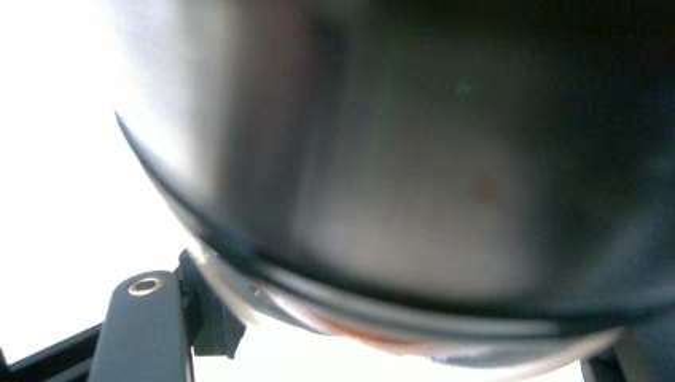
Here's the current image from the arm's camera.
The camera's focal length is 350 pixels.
Q1. Could you estimate how far pixel (43,214) is from the camera (cm)? Digits only.
A1. 19.9

Q2. How far apart are pixel (43,177) and pixel (101,233) in real space, point to point (cm)? Digits only.
A2. 6.0

Q3. Am I right that pixel (101,233) is closer to the camera than pixel (2,132), or not? Write 1 for yes and 0 for no.
A3. 1

Q4. What distance is pixel (80,212) from the camera at (cm)? Digits only.
A4. 20.0

Q5. How far does pixel (43,177) lie from the point of view of this shot (cm)? Digits only.
A5. 21.1

Q6. what is distance of pixel (19,247) to the camera
[cm] Digits only.
A6. 18.7

